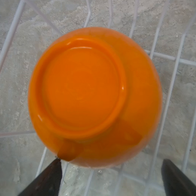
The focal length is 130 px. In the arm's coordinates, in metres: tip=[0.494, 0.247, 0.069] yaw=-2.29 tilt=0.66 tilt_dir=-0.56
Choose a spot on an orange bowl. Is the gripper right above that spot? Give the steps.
Orange bowl: pixel (95, 90)
Where the gripper would land: (115, 150)
Offset right in the image ≈ -0.005 m
Offset up in the image ≈ 0.047 m
Image right, in the arm's axes = (cos(yaw), sin(yaw)) = (cos(-2.29), sin(-2.29)) = (-0.659, -0.752)
Image up, in the arm's axes = (-sin(yaw), cos(yaw)) = (0.752, -0.659)
Move = offset right × image right + offset up × image up = -0.005 × (-0.659, -0.752) + 0.047 × (0.752, -0.659) = (0.039, -0.027) m
Goal = tip + move = (0.494, 0.247) + (0.039, -0.027) = (0.533, 0.220) m
Distance to move = √(0.039² + (-0.027)²) = 0.047 m
Lined up (within 0.02 m)? 0.047 ≥ 0.02, so no
